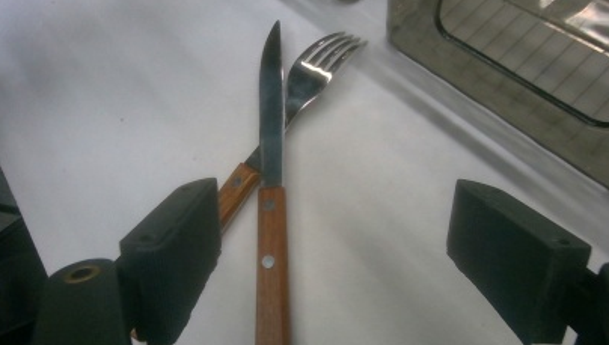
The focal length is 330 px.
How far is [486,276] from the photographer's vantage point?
82 mm

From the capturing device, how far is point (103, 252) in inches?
7.14

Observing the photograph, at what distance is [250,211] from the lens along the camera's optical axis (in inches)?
6.84

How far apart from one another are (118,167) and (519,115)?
0.220 m

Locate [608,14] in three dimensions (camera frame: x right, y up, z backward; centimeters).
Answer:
(16.2, 8.4, -17.5)

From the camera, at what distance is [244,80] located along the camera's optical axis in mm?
205

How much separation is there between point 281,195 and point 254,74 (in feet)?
0.285

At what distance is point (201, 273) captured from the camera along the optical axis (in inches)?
3.21

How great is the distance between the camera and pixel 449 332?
13.9 cm

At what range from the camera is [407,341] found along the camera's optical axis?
14.0cm

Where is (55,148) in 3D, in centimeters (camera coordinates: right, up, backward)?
(-16.4, 1.6, -21.4)

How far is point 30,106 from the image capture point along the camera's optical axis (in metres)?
0.231

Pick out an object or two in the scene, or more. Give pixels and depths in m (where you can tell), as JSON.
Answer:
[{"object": "fork", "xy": [311, 70], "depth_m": 0.179}, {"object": "clear bin", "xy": [511, 70]}, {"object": "knife", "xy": [272, 213], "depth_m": 0.158}]

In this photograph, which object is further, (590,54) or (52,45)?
(52,45)

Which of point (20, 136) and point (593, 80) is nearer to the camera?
point (593, 80)

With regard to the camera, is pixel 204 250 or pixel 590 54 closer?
pixel 204 250

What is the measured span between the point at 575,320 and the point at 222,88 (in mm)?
195

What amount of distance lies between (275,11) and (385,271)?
17.9cm
